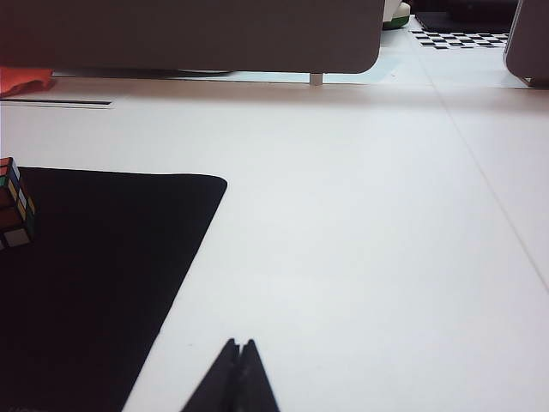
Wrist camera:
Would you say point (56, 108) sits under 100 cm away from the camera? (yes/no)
Yes.
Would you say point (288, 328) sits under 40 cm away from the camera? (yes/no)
Yes.
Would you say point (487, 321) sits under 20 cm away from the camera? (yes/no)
No.
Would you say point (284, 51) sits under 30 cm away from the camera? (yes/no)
No.
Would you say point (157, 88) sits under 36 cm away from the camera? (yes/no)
No.
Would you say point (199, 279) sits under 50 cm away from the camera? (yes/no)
Yes.
